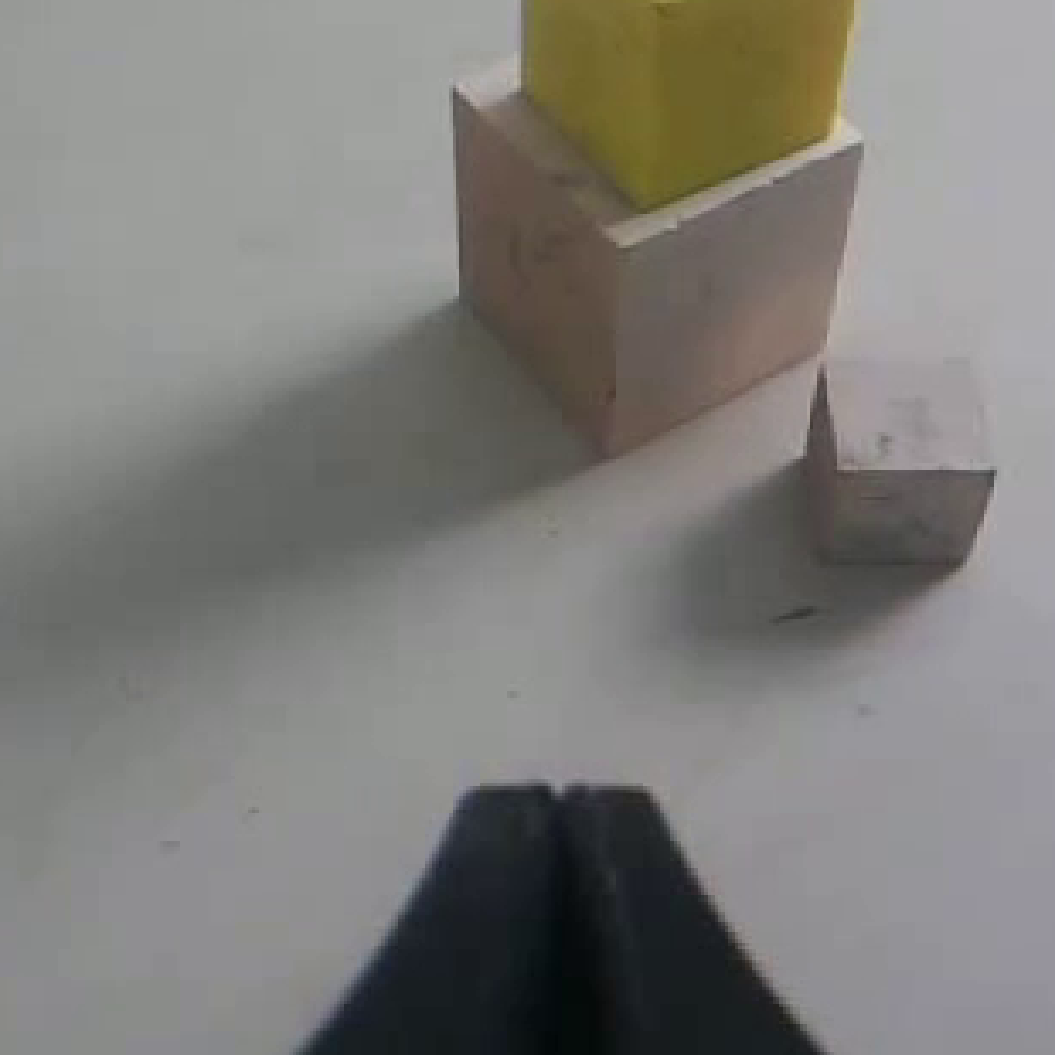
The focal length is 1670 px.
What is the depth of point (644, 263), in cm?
41.8
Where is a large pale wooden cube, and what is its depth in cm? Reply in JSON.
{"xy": [648, 318], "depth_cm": 43.5}
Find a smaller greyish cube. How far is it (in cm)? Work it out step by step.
Position in the image: (896, 457)
Endpoints: (898, 562), (904, 364)
Apparent size = sqrt((904 - 898)**2 + (562 - 364)**2) = 198 px
True size ~ 5.2 cm
Depth = focal length * true size / apparent size = 1670 * 5.2 / 198 = 43.9 cm
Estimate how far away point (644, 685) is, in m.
0.421
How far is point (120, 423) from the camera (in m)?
0.477
